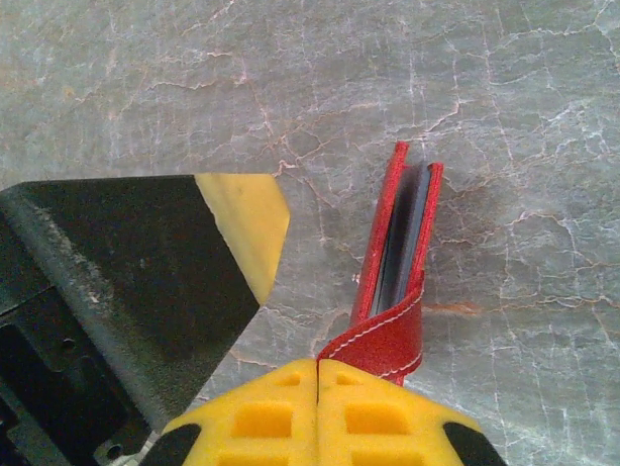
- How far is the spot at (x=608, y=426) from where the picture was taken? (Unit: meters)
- ~0.16 meters
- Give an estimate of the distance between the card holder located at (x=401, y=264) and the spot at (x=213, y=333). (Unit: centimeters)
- ~11 centimeters
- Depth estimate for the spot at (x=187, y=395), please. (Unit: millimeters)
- ~88 millimeters
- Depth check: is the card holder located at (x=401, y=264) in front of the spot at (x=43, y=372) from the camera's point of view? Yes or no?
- no
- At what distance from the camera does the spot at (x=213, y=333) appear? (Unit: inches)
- ~4 inches
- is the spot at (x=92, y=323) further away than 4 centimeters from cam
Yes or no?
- yes
